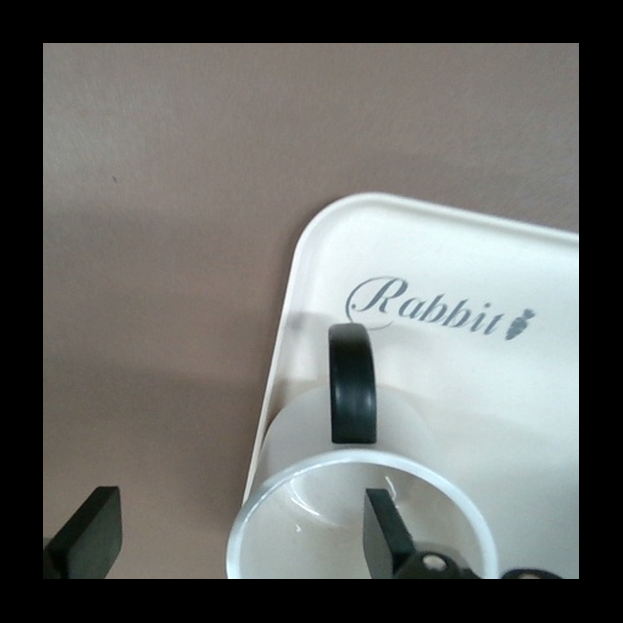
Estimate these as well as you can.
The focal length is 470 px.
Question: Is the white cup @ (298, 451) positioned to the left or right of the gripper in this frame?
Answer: Right

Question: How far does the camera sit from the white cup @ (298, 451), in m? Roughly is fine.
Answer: About 0.17m

